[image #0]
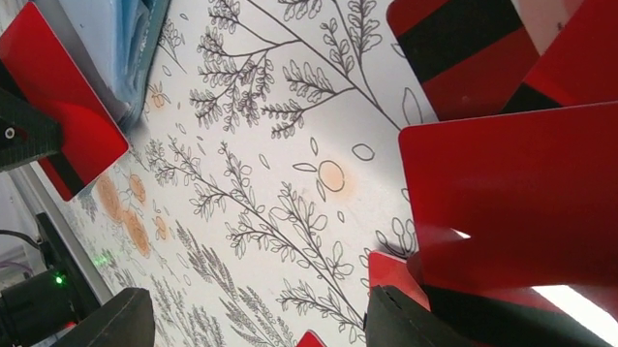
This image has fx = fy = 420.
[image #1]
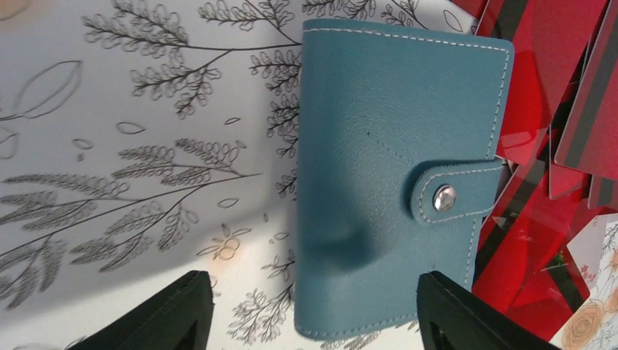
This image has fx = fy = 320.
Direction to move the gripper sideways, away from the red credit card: left.
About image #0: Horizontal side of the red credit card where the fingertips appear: right
